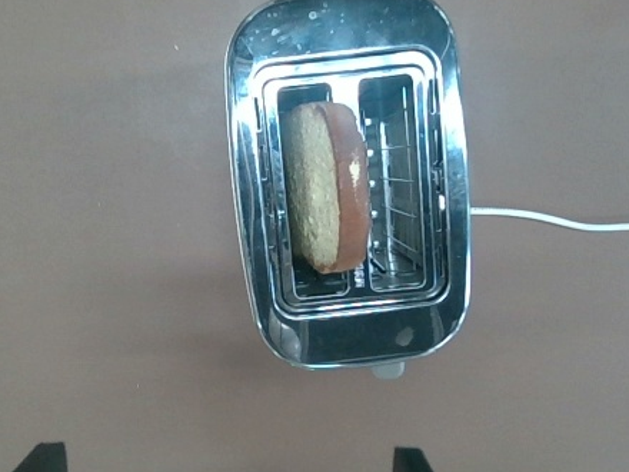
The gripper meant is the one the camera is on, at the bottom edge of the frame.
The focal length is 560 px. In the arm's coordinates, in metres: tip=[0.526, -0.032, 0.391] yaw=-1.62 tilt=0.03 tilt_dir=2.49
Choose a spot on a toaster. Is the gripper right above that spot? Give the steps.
Toaster: at (362, 336)
Where the gripper would land: (258, 302)
Error right in the picture: about 0.072 m
Error up in the picture: about -0.024 m
Picture right, in the arm's axes = (cos(yaw), sin(yaw)) = (cos(-1.62), sin(-1.62)) = (-0.049, -0.999)
Picture up, in the arm's axes = (-sin(yaw), cos(yaw)) = (0.999, -0.049)
Move = error right * picture right + error up * picture up = 0.072 * (-0.049, -0.999) + (-0.024) * (0.999, -0.049) = (-0.028, -0.071) m
Target = tip + move = (0.526, -0.032) + (-0.028, -0.071) = (0.498, -0.103) m
Length of the move = sqrt((-0.028)^2 + (-0.071)^2) = 0.076 m
Lined up (within 0.02 m)? 0.076 >= 0.02, so no
